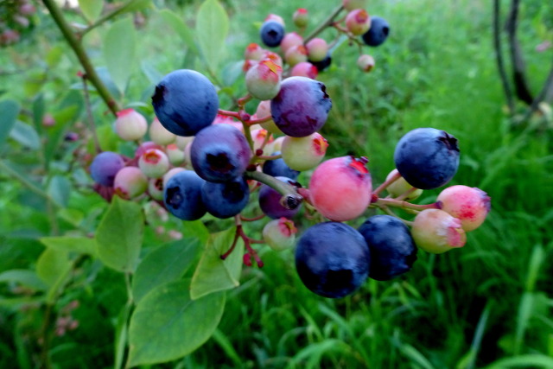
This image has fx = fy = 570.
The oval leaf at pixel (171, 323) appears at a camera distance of 157 millimetres.
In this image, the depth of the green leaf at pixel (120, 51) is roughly 207 millimetres.
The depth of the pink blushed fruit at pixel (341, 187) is 119 millimetres.
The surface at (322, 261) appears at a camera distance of 124 millimetres.
